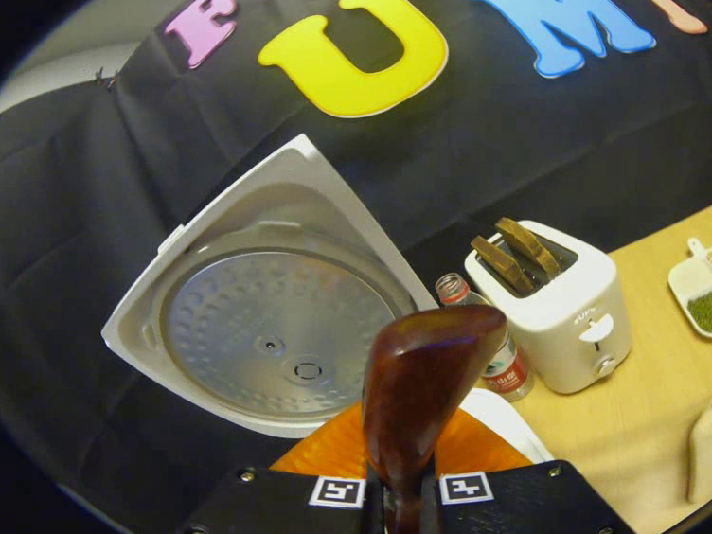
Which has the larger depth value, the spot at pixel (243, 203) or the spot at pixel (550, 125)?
Probably the spot at pixel (550, 125).
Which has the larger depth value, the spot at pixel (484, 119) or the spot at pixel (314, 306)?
Probably the spot at pixel (484, 119).
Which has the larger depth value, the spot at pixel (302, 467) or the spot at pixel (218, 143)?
Probably the spot at pixel (218, 143).
